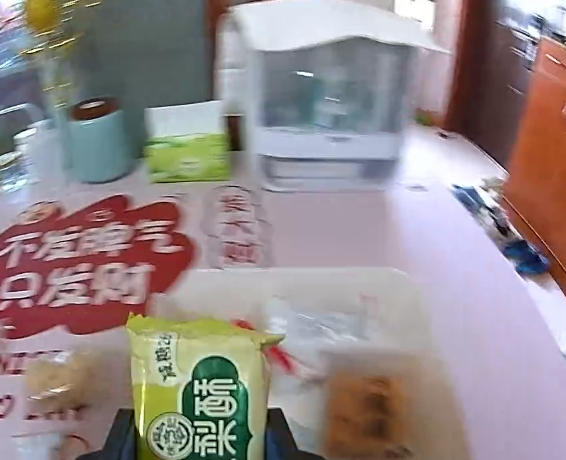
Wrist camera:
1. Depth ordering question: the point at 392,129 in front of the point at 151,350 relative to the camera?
No.
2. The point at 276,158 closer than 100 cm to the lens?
Yes.
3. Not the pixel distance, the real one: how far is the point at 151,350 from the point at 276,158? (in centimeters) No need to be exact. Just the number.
53
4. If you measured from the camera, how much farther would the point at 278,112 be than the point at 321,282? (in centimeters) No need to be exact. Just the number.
19
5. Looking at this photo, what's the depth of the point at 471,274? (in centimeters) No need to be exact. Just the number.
53
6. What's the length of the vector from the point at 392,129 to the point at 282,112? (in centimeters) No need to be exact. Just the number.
17
